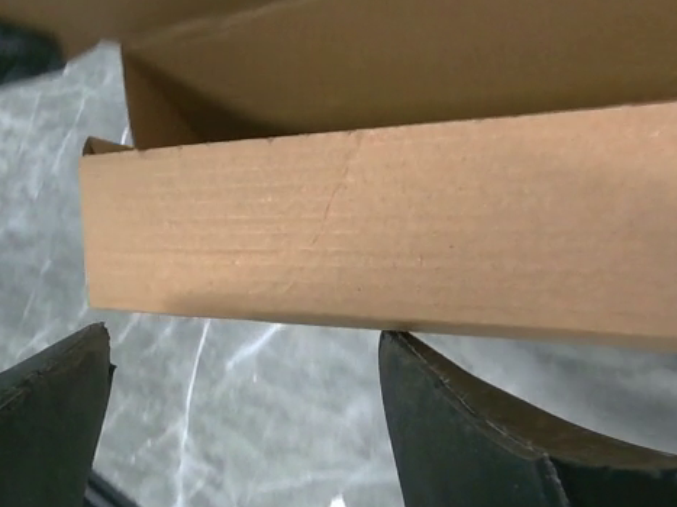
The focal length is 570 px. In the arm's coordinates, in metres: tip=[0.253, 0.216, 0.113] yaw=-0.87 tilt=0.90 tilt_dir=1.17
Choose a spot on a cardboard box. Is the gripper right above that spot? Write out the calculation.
Cardboard box: pixel (318, 177)
Spot straight below the gripper: (373, 291)
Gap right in the picture ≈ 0.021 m (measured parallel to the ground, though from here the point appears left of the landing spot)
Gap up in the picture ≈ 0.041 m
Picture right, in the arm's axes = (cos(yaw), sin(yaw)) = (cos(-0.87), sin(-0.87)) = (0.645, -0.764)
Picture up, in the arm's axes = (-sin(yaw), cos(yaw)) = (0.764, 0.645)
Move = gap right × picture right + gap up × picture up = 0.021 × (0.645, -0.764) + 0.041 × (0.764, 0.645) = (0.045, 0.010) m
New position = tip + move = (0.253, 0.216) + (0.045, 0.010) = (0.298, 0.226) m
Distance to move = √(0.045² + 0.010²) = 0.046 m
Lined up (within 0.02 m)? 0.046 ≥ 0.02, so no
